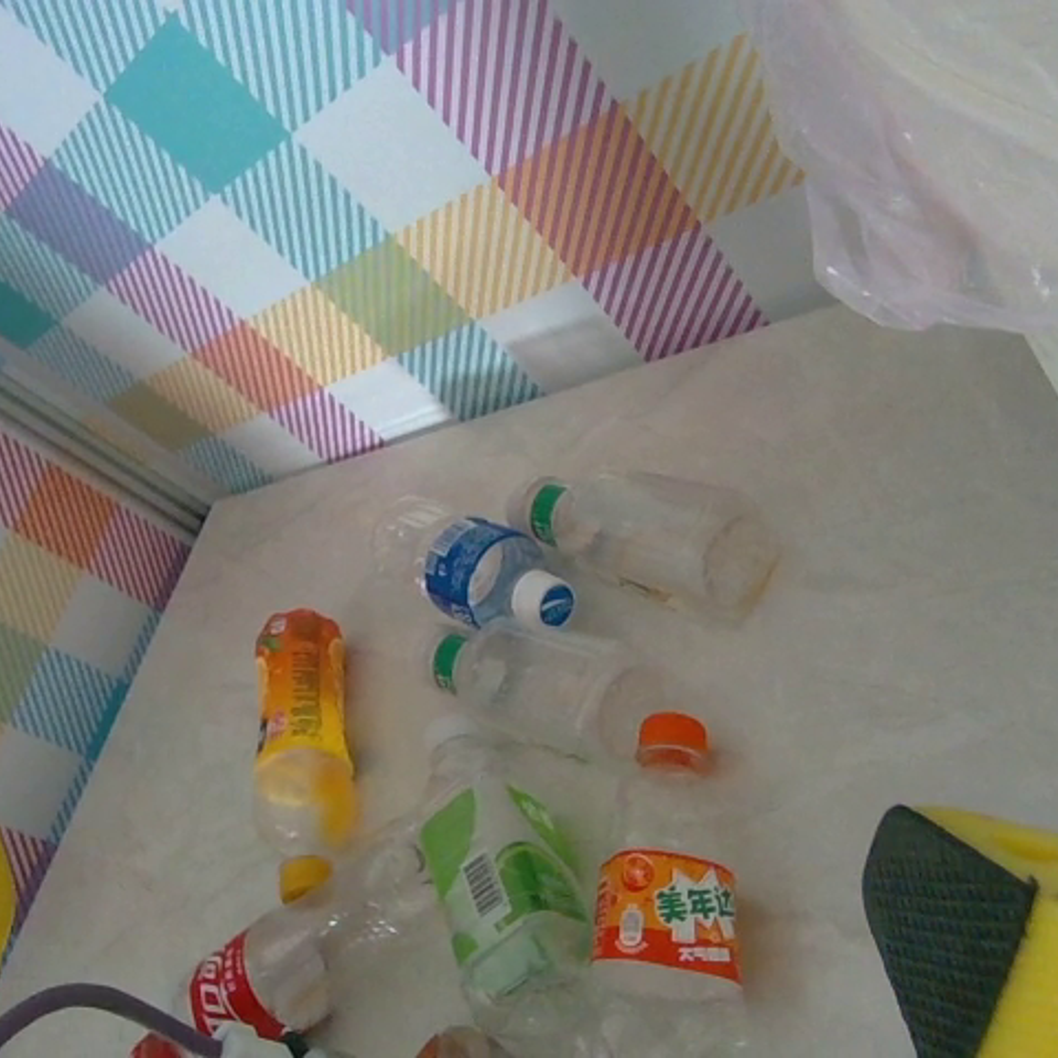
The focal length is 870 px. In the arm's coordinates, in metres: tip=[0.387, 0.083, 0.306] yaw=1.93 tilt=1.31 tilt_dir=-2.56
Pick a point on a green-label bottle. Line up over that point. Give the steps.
Green-label bottle: at (490, 882)
Going straight down, the gripper lands: below the image
Gap right in the image ≈ -0.165 m
Gap up in the image ≈ 0.114 m
Image right, in the arm's axes = (cos(yaw), sin(yaw)) = (cos(1.93), sin(1.93)) = (-0.352, 0.936)
Image up, in the arm's axes = (-sin(yaw), cos(yaw)) = (-0.936, -0.352)
Move = gap right × image right + gap up × image up = -0.165 × (-0.352, 0.936) + 0.114 × (-0.936, -0.352) = (-0.049, -0.195) m
Target = tip + move = (0.387, 0.083) + (-0.049, -0.195) = (0.338, -0.112) m
Length of the move = √((-0.049)² + (-0.195)²) = 0.201 m
Lined up already (within 0.02 m)? 0.201 ≥ 0.02, so no
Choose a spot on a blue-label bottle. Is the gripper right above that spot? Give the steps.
Blue-label bottle: at (468, 569)
Going straight down, the gripper lands: below the image
Gap right in the image ≈ -0.164 m
Gap up in the image ≈ 0.292 m
Image right, in the arm's axes = (cos(yaw), sin(yaw)) = (cos(1.93), sin(1.93)) = (-0.352, 0.936)
Image up, in the arm's axes = (-sin(yaw), cos(yaw)) = (-0.936, -0.352)
Move = gap right × image right + gap up × image up = -0.164 × (-0.352, 0.936) + 0.292 × (-0.936, -0.352) = (-0.216, -0.256) m
Target = tip + move = (0.387, 0.083) + (-0.216, -0.256) = (0.171, -0.173) m
Length of the move = √((-0.216)² + (-0.256)²) = 0.335 m
Lined up (within 0.02 m)? 0.335 ≥ 0.02, so no
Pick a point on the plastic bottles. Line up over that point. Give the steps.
Plastic bottles: at (534, 684)
Going straight down, the gripper lands: below the image
Gap right in the image ≈ -0.135 m
Gap up in the image ≈ 0.207 m
Image right, in the arm's axes = (cos(yaw), sin(yaw)) = (cos(1.93), sin(1.93)) = (-0.352, 0.936)
Image up, in the arm's axes = (-sin(yaw), cos(yaw)) = (-0.936, -0.352)
Move = gap right × image right + gap up × image up = -0.135 × (-0.352, 0.936) + 0.207 × (-0.936, -0.352) = (-0.146, -0.199) m
Target = tip + move = (0.387, 0.083) + (-0.146, -0.199) = (0.241, -0.116) m
Length of the move = √((-0.146)² + (-0.199)²) = 0.247 m
Lined up already (within 0.02 m)? 0.247 ≥ 0.02, so no
